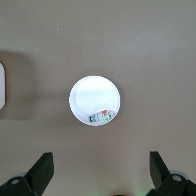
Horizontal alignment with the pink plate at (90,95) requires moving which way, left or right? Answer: Left.
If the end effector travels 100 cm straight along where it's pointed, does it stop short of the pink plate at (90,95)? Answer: Nope.
